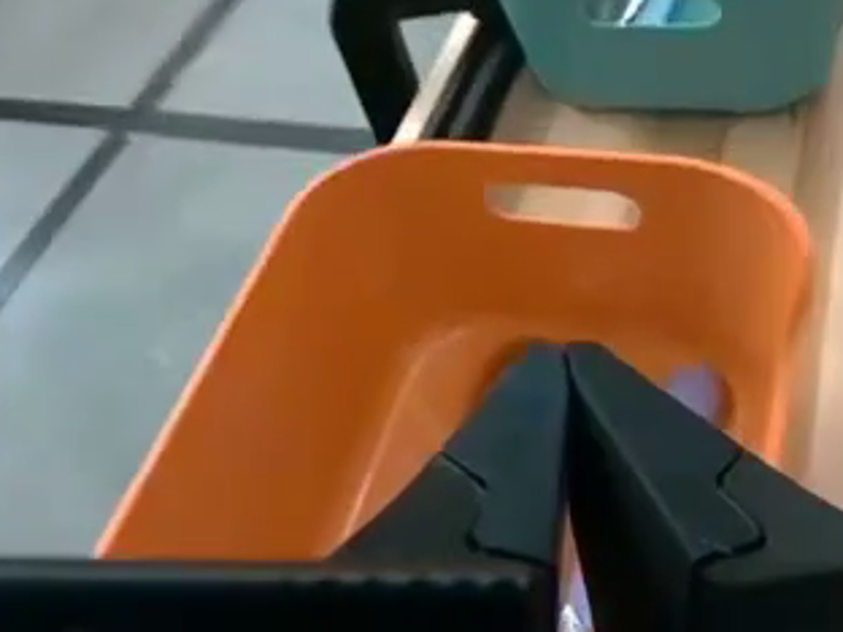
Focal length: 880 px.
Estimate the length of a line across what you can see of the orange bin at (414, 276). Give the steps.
Actual span ≈ 15.4 cm
Opposite edges: (186, 388), (809, 253)
Apparent span = √((809 − 186)² + (388 − 253)²) = 637 px
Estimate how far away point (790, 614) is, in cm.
4.7
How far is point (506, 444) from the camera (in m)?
0.075
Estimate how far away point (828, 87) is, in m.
0.339
